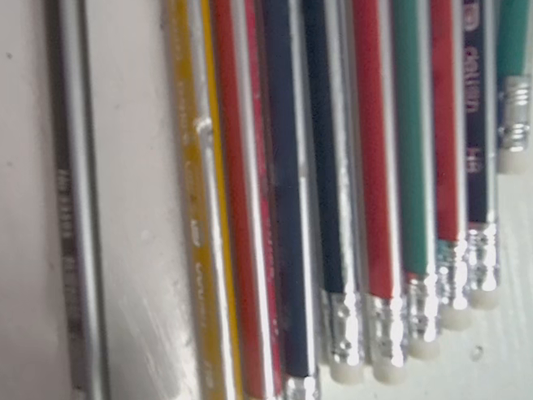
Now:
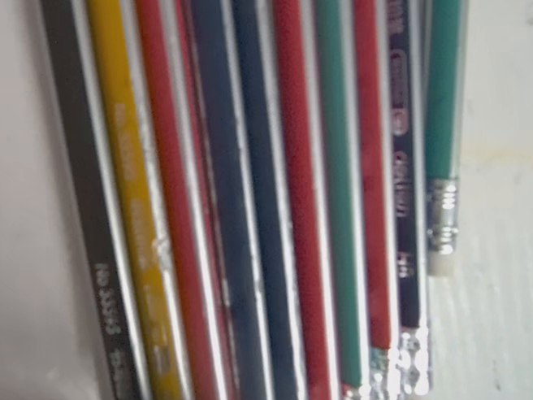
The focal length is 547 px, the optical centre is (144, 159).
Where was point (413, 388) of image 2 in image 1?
[480, 284]
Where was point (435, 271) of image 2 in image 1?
[505, 168]
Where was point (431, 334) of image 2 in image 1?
[501, 232]
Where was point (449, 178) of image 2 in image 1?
[523, 75]
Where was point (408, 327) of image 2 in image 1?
[476, 222]
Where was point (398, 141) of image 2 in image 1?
[469, 37]
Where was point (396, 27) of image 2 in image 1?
out of view
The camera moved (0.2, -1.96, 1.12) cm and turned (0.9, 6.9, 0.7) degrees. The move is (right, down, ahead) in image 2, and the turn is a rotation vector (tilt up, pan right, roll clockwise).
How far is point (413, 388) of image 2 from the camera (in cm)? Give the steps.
In image 1: (480, 284)
Lens distortion: small, but non-square pixels can throw off triangulation
Estimated depth ≈ 12.4 cm
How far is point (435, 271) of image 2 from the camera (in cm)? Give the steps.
In image 1: (505, 168)
Lens distortion: small, but non-square pixels can throw off triangulation
Estimated depth ≈ 12.1 cm
